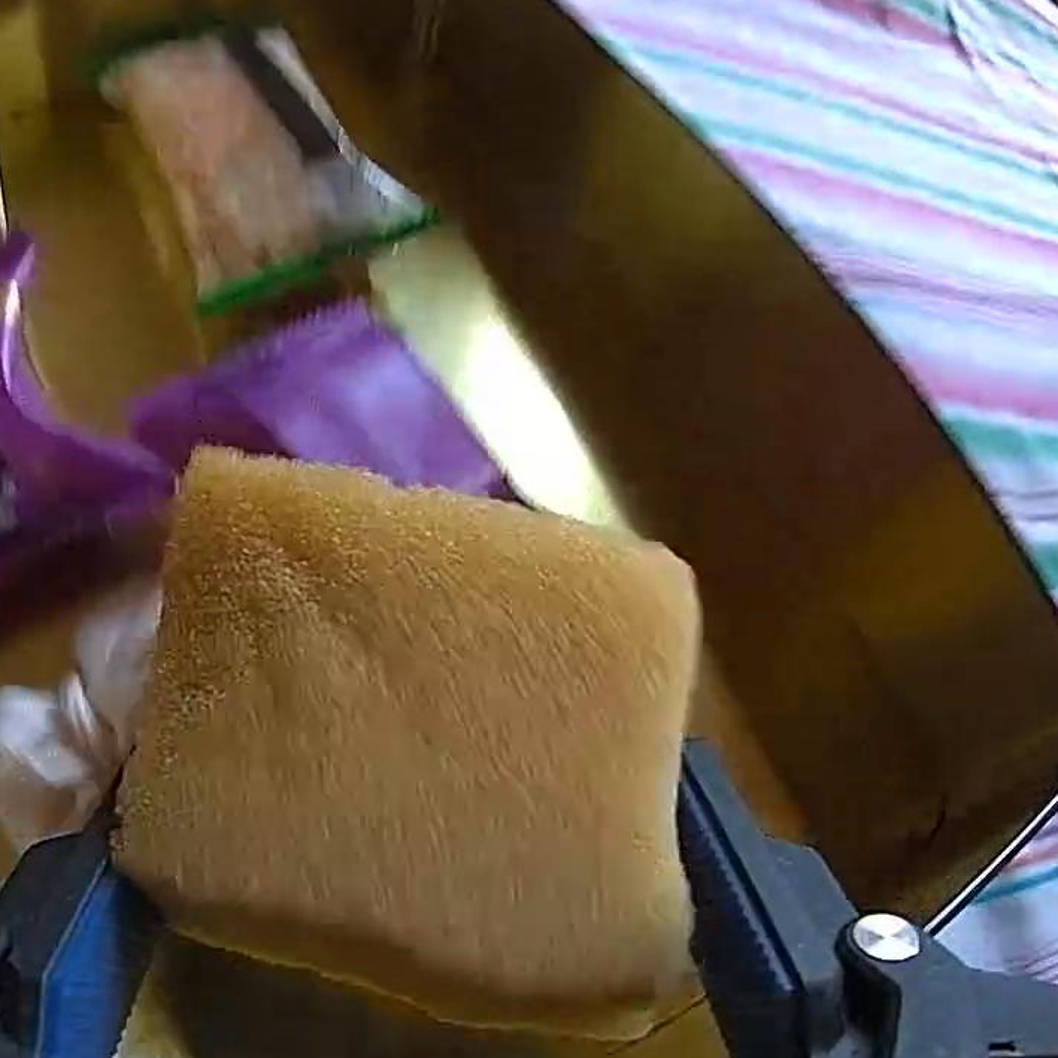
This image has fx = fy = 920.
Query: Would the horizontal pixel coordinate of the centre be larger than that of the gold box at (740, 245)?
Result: no
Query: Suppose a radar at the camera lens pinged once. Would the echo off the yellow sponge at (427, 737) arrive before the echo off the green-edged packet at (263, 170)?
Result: yes
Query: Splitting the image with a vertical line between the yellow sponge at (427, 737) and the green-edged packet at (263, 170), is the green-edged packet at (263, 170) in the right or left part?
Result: left
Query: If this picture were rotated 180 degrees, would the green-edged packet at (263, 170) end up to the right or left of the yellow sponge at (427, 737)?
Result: right
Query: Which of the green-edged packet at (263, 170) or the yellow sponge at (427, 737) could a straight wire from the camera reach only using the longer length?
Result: the green-edged packet
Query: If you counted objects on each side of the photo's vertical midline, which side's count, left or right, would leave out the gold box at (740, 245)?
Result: left
